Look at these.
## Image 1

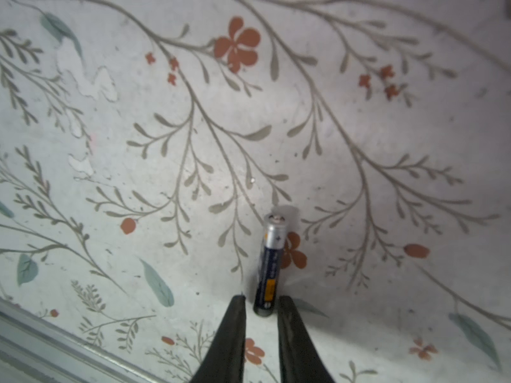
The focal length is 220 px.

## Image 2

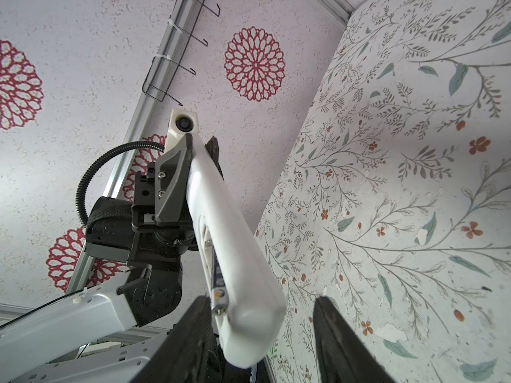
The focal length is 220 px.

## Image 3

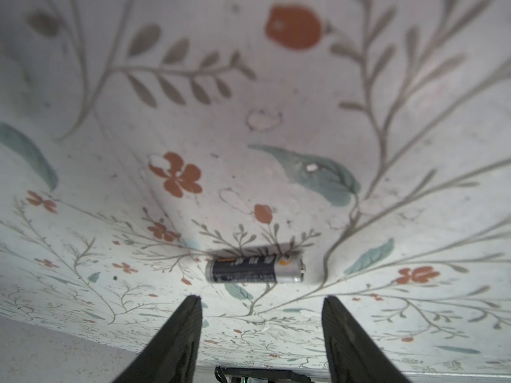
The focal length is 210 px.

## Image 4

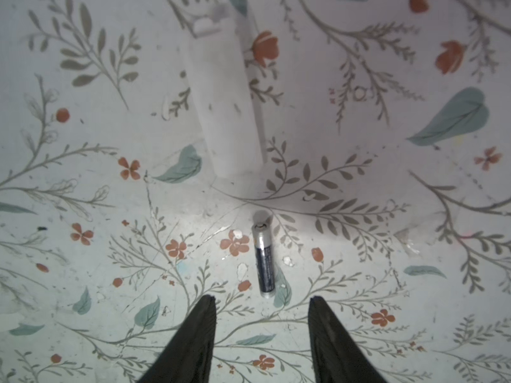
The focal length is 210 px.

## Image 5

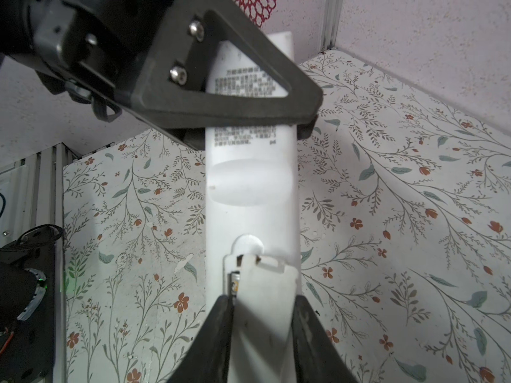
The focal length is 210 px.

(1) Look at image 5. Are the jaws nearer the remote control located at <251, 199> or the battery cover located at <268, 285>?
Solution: battery cover
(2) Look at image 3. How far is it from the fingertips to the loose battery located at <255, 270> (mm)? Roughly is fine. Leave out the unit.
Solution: 20
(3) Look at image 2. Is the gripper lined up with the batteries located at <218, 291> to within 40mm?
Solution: yes
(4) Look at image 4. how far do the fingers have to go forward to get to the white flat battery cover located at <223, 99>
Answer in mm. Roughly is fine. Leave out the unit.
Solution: 37
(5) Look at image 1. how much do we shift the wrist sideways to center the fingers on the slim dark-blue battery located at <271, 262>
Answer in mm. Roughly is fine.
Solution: right 5
